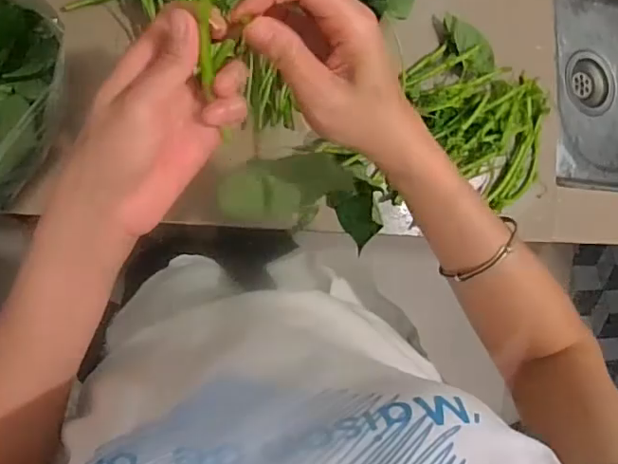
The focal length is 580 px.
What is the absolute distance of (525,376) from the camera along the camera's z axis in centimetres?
38.6

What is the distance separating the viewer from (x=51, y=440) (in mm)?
304

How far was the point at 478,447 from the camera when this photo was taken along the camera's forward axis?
0.750 ft

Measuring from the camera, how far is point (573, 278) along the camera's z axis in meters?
1.58

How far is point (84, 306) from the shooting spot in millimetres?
298

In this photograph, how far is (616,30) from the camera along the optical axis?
2.813ft

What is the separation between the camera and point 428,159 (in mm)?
336

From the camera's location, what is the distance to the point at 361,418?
24.5cm

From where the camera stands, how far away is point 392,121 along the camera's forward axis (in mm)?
316
